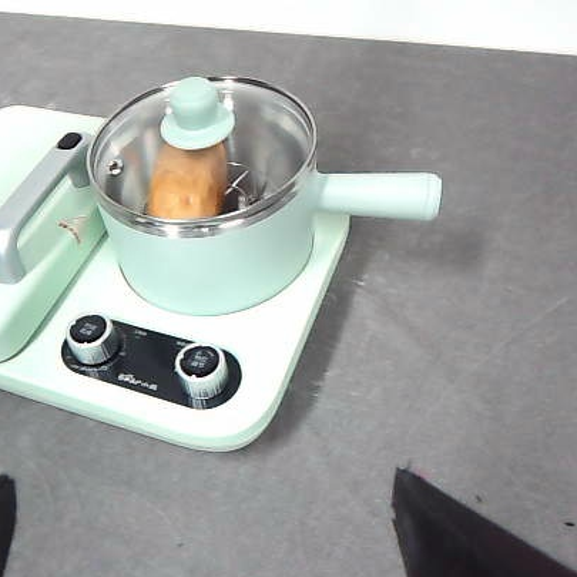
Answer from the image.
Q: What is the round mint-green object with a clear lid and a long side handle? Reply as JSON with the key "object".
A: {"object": "saucepan"}
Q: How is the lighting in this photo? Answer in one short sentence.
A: The scene is brightly lit, with the white parts of the appliance looking very bright.
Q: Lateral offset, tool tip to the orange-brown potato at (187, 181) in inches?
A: 0.4 inches to the left
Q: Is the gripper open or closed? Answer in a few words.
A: It is open.
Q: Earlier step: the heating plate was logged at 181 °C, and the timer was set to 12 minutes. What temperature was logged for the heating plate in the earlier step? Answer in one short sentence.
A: The heating plate was logged at 181 °C.
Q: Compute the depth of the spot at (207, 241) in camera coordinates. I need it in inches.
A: 15.9 inches
